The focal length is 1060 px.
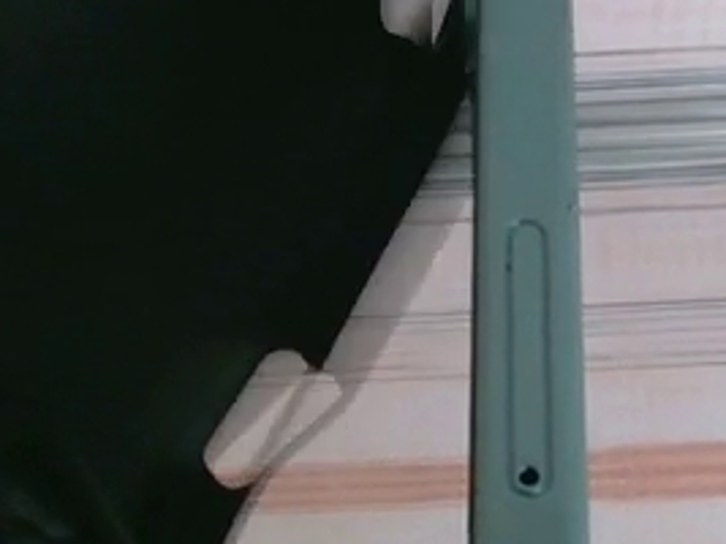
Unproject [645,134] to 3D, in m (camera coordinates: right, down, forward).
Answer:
(0.208, -0.101, 0.760)

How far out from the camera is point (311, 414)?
72.0 centimetres

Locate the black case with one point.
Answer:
(140, 104)

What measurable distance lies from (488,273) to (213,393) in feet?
0.18

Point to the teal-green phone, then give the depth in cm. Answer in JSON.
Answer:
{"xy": [526, 322], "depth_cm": 8.1}

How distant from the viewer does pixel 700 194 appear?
75.0 cm

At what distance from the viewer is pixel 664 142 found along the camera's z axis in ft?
2.49

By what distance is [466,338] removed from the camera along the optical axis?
0.73m

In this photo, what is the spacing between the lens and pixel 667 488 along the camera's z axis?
0.67m

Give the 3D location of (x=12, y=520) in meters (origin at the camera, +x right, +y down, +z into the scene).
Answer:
(-0.033, 0.024, 0.106)

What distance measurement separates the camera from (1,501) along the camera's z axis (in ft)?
0.35

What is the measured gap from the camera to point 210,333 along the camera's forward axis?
0.418ft

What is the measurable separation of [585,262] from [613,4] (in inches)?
7.10

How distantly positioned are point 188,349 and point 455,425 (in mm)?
597

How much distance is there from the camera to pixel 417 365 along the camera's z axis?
2.398ft

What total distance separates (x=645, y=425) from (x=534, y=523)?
2.113ft
